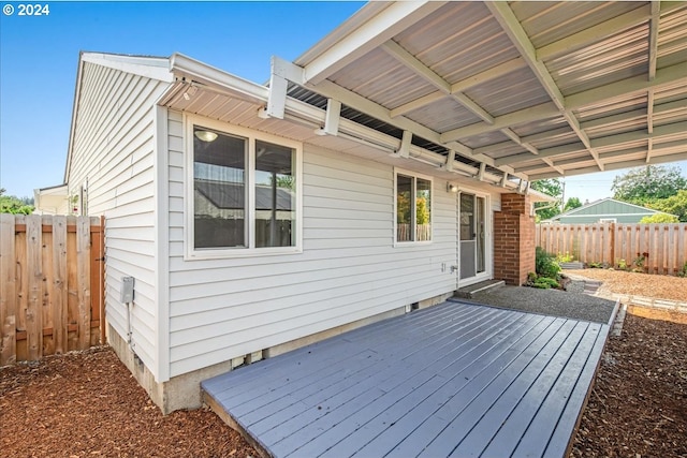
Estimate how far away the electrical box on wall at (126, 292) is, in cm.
315.4
